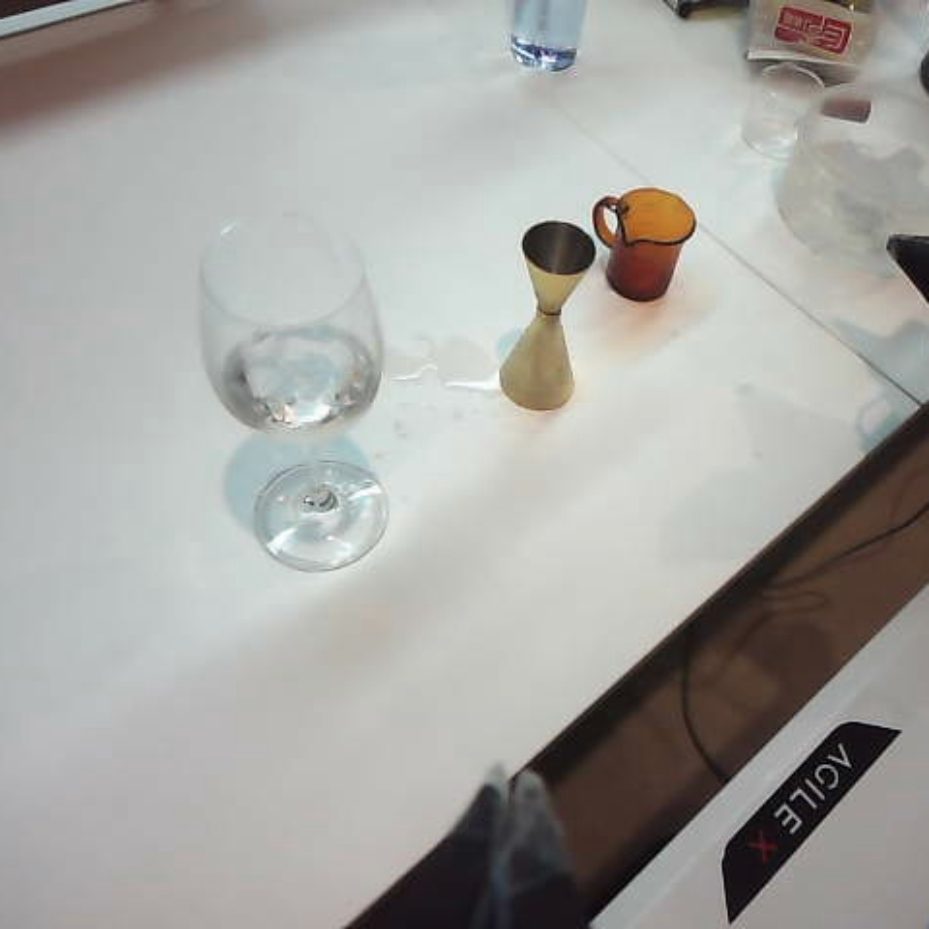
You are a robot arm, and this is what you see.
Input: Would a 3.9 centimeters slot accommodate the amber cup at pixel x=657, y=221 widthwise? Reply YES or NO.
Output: NO
